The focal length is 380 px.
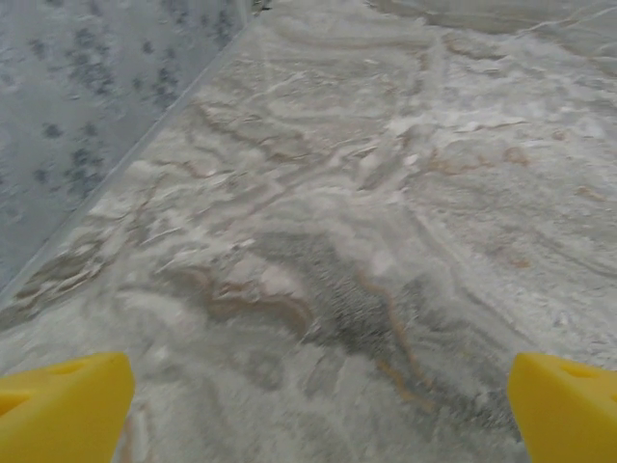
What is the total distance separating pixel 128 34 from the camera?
305mm

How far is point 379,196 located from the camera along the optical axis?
0.709 feet

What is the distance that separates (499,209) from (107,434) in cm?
19.7

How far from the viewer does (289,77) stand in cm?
29.5

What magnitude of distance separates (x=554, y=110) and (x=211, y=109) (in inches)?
9.29

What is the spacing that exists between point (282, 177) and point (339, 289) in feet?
0.278

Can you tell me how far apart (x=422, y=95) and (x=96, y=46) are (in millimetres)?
245

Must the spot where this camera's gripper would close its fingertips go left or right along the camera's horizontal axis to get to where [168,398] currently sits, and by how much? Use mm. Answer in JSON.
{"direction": "left", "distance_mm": 64}

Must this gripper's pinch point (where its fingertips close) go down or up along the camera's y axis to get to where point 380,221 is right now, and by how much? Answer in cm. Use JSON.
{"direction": "up", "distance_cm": 4.1}

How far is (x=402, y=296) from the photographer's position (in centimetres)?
17.9

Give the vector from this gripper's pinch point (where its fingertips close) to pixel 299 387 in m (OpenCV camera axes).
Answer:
(-0.007, 0.031, 0.067)

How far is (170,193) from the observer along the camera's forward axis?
235mm

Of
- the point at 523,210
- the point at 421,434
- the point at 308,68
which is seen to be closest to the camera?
the point at 421,434

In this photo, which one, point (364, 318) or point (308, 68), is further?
point (308, 68)

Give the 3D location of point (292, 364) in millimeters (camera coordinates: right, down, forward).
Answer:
(-9, 58, 166)

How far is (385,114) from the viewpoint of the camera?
0.258 meters

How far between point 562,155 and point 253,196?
18.4 cm

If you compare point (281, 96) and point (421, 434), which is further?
point (281, 96)

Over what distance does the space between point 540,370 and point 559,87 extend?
9.79 inches

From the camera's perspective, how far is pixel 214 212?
0.222 metres

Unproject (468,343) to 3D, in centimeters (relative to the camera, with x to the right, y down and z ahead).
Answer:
(6.7, 4.8, 16.3)

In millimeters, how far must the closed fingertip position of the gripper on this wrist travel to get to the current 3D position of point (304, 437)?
72

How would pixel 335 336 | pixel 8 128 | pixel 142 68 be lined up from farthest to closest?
pixel 142 68 > pixel 8 128 > pixel 335 336

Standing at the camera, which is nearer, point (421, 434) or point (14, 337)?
point (421, 434)

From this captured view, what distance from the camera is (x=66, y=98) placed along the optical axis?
269 mm

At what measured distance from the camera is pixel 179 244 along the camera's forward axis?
0.211 metres

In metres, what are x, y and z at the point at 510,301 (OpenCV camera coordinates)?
(0.090, 0.032, 0.172)
